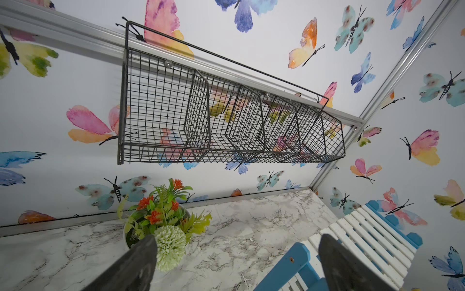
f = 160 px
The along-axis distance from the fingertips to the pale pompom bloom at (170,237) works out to 117 millimeters.
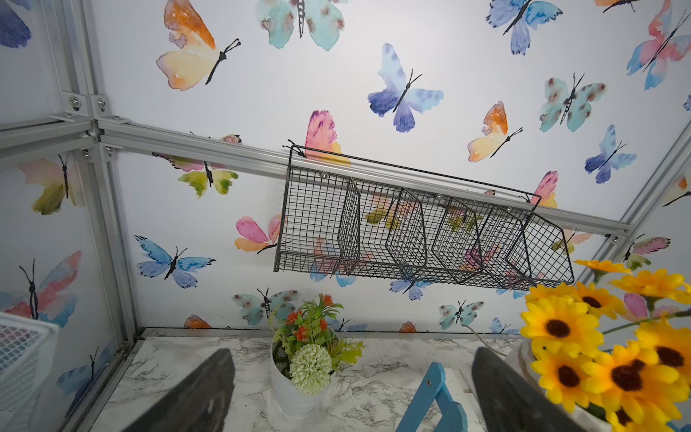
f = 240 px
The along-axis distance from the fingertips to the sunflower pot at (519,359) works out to 84 millimeters.
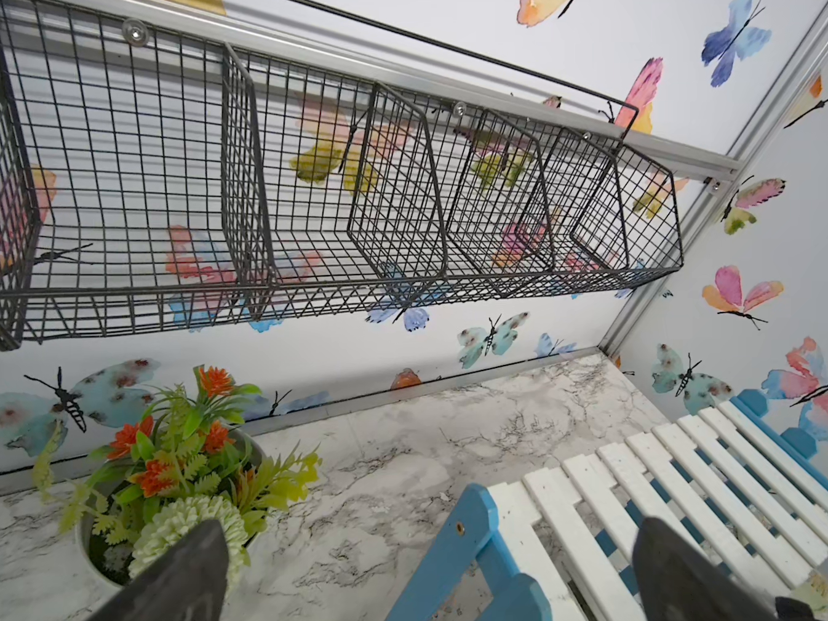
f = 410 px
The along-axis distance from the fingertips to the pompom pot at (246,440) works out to 202 millimeters.
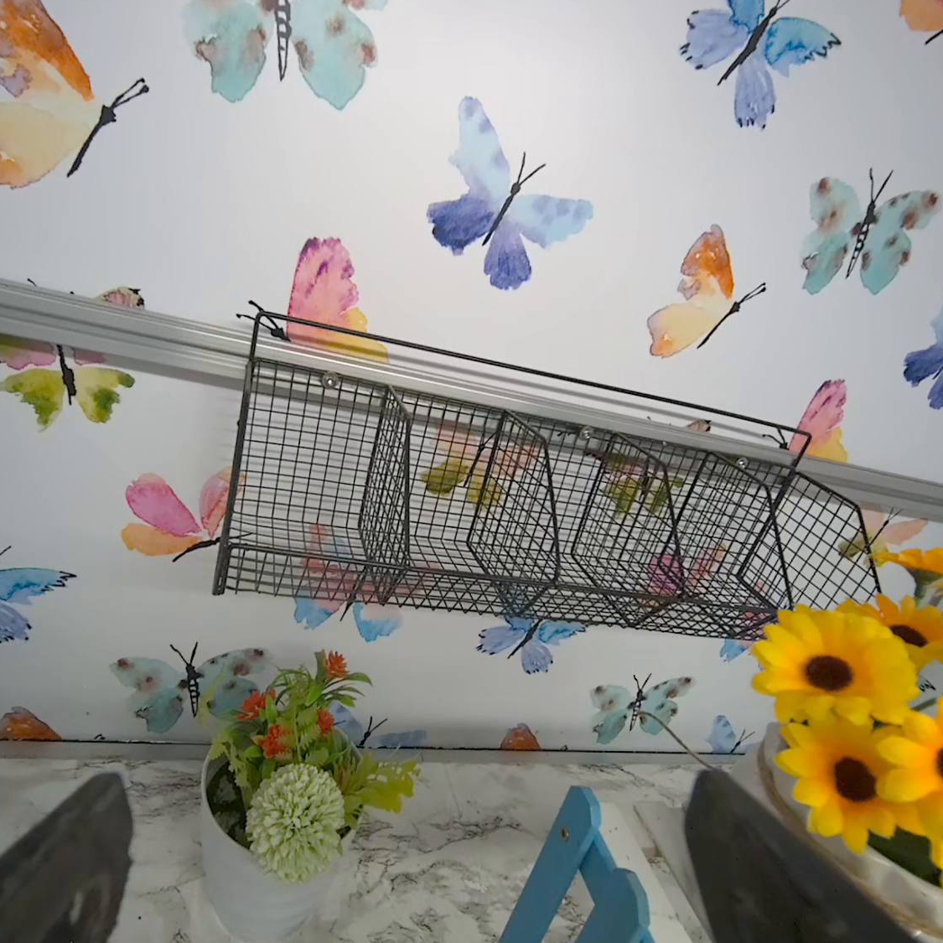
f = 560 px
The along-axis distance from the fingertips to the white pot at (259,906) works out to 170 millimeters.
